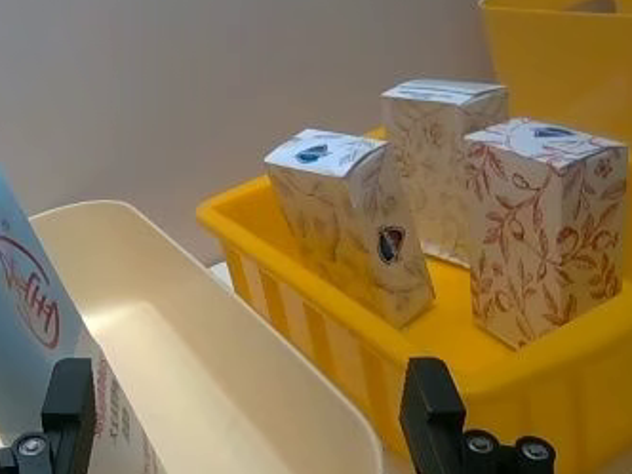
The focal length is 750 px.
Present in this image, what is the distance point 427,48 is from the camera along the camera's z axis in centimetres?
56.9

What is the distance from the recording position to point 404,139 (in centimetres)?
44.1

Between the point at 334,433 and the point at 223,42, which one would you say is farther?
the point at 223,42

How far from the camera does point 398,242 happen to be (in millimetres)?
381

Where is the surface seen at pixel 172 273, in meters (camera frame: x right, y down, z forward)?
(-0.077, 0.019, 0.395)

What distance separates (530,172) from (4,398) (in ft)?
0.726

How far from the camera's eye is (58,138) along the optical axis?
0.453 m

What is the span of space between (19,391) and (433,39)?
0.448 meters

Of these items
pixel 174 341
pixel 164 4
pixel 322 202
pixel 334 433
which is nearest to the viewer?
pixel 334 433

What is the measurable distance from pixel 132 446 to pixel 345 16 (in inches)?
14.62

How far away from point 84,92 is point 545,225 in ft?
0.934

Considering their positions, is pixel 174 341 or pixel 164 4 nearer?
pixel 174 341

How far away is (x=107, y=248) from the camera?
0.467m

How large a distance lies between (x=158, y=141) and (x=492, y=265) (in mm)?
236

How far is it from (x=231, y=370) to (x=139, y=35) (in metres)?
0.226

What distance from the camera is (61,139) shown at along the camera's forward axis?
0.454 meters

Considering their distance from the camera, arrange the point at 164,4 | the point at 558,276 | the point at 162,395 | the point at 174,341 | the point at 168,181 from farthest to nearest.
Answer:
1. the point at 168,181
2. the point at 164,4
3. the point at 174,341
4. the point at 162,395
5. the point at 558,276

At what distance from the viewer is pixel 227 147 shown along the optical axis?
0.513 m

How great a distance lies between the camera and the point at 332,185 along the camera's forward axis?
357 mm

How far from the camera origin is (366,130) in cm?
56.4

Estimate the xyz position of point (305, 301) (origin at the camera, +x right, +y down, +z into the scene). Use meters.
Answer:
(-0.005, 0.028, 0.330)

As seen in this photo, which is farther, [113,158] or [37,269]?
[113,158]

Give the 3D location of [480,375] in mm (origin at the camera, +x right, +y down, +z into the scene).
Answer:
(52, 45, 249)
